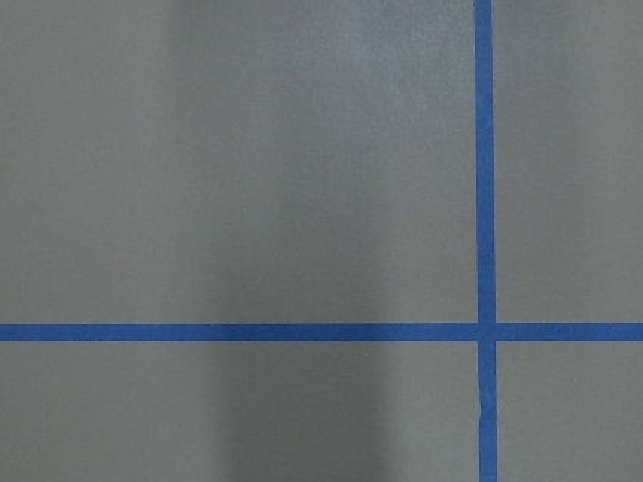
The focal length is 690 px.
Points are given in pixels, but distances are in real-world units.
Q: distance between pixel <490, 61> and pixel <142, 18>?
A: 21.0 centimetres
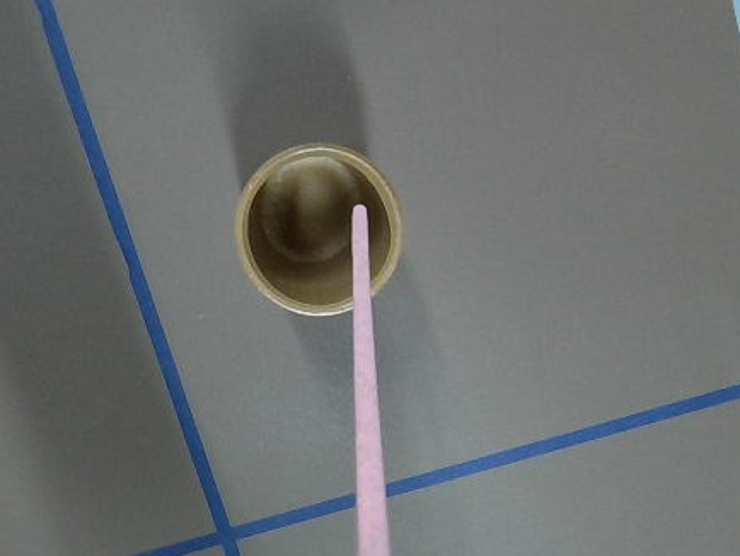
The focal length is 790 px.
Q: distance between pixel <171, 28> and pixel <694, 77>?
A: 32.4 centimetres
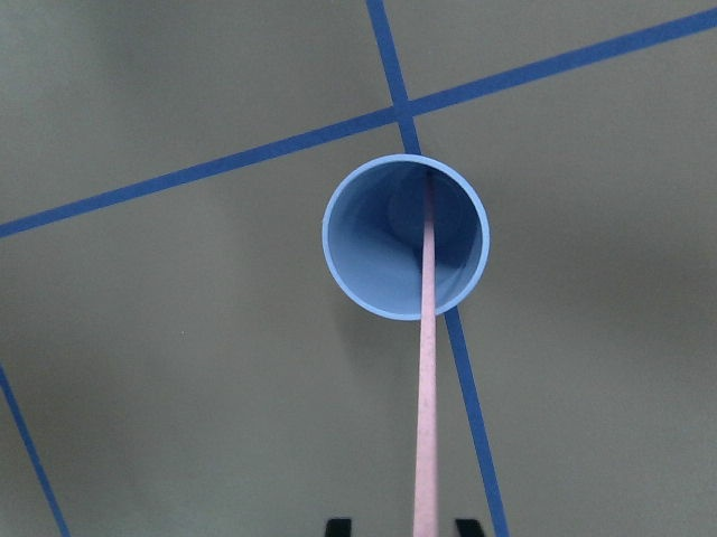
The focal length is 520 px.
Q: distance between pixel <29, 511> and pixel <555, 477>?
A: 47.6 centimetres
